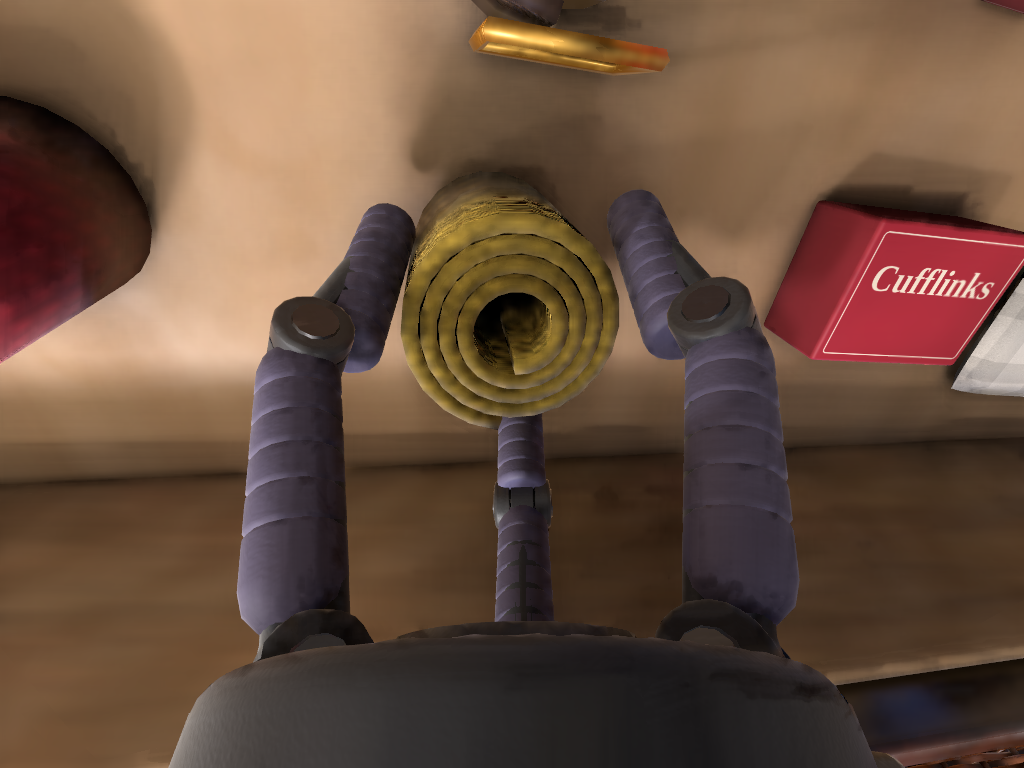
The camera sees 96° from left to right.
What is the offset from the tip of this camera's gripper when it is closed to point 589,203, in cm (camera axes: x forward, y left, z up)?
(2.7, -2.5, 3.7)

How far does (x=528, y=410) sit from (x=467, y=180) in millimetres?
70

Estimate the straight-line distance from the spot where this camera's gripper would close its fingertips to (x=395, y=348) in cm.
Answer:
6.4

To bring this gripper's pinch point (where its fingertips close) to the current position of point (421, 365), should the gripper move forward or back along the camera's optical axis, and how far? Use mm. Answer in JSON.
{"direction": "back", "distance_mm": 19}

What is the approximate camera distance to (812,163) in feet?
0.523

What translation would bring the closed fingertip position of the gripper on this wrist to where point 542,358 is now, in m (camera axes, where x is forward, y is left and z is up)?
(-0.015, -0.007, -0.017)

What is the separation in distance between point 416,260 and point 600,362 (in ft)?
0.166

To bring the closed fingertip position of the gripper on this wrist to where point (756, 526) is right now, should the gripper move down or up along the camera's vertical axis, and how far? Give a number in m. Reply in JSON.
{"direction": "down", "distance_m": 0.041}

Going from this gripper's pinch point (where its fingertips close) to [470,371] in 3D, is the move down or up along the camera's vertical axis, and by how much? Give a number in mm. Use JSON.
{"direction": "down", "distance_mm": 20}

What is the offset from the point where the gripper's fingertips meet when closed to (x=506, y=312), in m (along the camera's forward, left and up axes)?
(0.009, 0.002, -0.002)

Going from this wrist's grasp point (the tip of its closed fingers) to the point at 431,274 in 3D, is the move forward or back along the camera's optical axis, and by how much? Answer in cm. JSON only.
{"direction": "back", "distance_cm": 3.0}

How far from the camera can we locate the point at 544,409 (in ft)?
0.396

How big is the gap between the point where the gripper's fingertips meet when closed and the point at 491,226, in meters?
0.035

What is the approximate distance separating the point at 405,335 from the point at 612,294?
48mm

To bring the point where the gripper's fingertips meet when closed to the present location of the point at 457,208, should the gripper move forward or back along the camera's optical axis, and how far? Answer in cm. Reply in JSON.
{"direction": "back", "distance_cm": 1.8}

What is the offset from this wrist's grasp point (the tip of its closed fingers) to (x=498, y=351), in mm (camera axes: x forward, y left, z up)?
(-5, 4, -15)

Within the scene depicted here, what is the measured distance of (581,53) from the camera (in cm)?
10.3

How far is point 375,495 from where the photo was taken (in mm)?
188

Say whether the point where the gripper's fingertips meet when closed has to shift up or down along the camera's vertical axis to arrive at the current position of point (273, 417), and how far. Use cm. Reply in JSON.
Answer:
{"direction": "down", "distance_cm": 2.8}

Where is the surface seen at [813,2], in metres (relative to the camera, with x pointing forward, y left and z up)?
(0.134, -0.088, 0.111)
